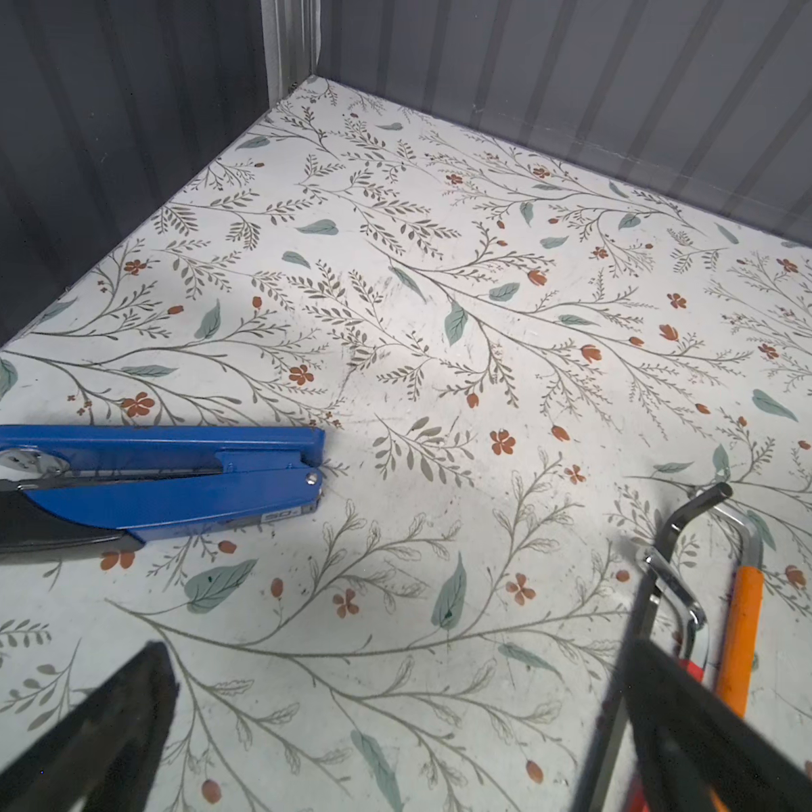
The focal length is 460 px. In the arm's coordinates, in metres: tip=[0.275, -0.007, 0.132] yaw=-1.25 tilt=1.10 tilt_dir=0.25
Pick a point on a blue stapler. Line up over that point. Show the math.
Blue stapler: at (128, 486)
Where the gripper would land: (355, 717)
Offset right in the picture ≈ -0.106 m
Offset up in the picture ≈ 0.080 m
Picture right, in the arm's axes = (cos(yaw), sin(yaw)) = (cos(-1.25), sin(-1.25)) = (0.315, -0.949)
Picture up, in the arm's axes = (-sin(yaw), cos(yaw)) = (0.949, 0.315)
Move = offset right × picture right + offset up × picture up = -0.106 × (0.315, -0.949) + 0.080 × (0.949, 0.315) = (0.043, 0.126) m
New position = tip + move = (0.275, -0.007) + (0.043, 0.126) = (0.318, 0.119) m
Distance to move = √(0.043² + 0.126²) = 0.133 m
Lined up to begin with (within 0.02 m)? 0.133 ≥ 0.02, so no
